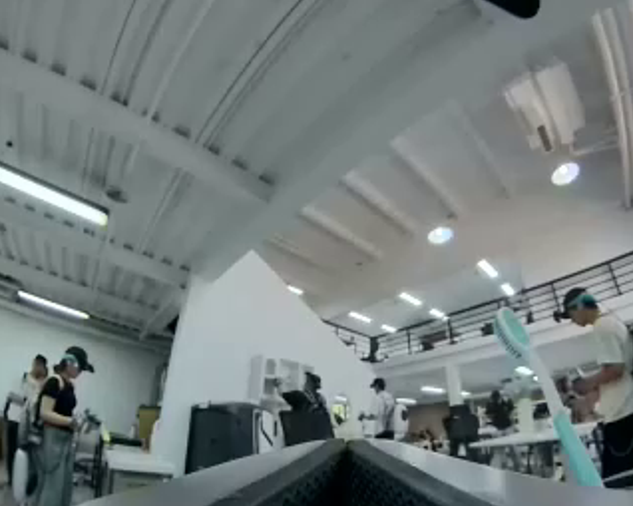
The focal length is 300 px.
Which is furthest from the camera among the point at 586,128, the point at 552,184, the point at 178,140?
the point at 552,184

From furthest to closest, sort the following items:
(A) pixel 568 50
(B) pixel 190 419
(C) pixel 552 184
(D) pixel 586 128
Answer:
(C) pixel 552 184 > (D) pixel 586 128 > (A) pixel 568 50 > (B) pixel 190 419

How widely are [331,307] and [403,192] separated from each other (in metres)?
4.010

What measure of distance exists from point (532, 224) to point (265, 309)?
5.903 metres

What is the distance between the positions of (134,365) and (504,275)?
25.178 feet

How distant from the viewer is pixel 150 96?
1.716 m

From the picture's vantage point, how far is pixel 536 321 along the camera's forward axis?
192.36 inches

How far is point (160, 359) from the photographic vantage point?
16.122ft

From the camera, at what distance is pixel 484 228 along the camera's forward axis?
6553 millimetres

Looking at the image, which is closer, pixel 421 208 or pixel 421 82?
pixel 421 82

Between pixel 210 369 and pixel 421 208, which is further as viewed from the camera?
pixel 421 208

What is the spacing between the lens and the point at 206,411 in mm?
2428

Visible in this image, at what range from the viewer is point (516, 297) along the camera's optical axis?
19.148 feet

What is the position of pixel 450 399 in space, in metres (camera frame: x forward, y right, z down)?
(5.472, 2.823, 3.046)

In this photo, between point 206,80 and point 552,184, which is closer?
point 206,80

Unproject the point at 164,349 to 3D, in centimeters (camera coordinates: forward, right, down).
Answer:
(498.4, -278.8, 168.9)

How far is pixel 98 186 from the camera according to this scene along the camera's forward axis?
92.26 inches

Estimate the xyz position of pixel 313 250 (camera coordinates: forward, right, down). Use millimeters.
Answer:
(8443, -85, -89)

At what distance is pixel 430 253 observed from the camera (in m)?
7.315

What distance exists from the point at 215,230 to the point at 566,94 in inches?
202.31

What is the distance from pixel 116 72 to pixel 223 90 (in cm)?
68.5

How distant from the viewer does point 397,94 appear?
1.499m

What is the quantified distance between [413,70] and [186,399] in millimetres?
3241
